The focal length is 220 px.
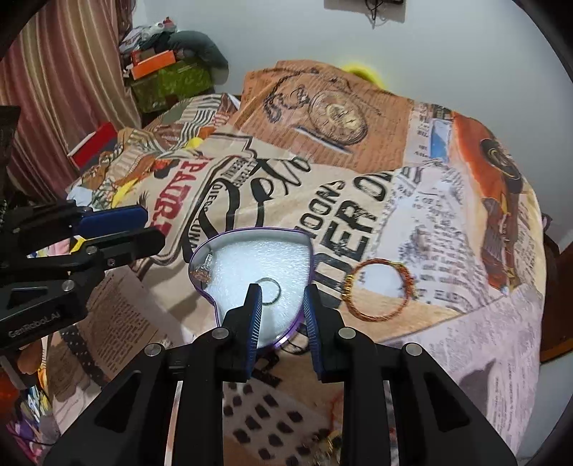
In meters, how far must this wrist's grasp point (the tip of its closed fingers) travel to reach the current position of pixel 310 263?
0.045

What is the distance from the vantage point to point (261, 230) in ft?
0.603

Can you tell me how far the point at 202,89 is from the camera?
126.9 centimetres

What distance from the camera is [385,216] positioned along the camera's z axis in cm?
21.5

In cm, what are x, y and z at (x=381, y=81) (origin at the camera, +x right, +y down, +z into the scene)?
(55.3, -84.2, 88.2)

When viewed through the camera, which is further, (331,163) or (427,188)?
(331,163)

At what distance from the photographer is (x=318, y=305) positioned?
0.100 m

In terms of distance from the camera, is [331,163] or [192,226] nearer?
[192,226]

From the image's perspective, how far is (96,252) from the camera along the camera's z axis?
0.085m

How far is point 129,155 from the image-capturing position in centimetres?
62.1

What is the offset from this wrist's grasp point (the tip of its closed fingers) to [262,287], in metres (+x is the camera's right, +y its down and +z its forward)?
(-0.014, 0.002, 0.036)

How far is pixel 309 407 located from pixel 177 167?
0.964ft

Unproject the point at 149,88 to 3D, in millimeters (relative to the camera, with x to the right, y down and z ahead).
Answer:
(-856, -978, 1026)

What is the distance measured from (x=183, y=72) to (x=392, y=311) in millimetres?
1603

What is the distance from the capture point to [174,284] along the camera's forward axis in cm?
19.3

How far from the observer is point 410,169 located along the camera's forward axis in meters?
0.251

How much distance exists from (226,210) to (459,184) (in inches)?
12.99

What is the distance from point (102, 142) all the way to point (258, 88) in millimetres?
895

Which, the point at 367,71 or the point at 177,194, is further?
the point at 367,71

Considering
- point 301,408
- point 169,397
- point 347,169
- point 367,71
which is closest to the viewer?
point 169,397

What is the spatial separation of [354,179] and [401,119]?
0.376 metres

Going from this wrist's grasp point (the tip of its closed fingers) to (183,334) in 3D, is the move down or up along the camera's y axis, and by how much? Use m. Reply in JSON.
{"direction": "down", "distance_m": 0.047}

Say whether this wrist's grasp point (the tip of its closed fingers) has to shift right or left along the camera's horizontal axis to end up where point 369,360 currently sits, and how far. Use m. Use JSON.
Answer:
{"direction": "right", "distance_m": 0.029}

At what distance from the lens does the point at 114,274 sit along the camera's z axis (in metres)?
0.186

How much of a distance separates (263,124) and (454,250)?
1.243 ft

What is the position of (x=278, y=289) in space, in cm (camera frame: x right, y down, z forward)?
(-0.1, 3.9, 16.2)

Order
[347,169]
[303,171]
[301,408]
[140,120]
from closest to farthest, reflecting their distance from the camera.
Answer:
[301,408] → [303,171] → [347,169] → [140,120]
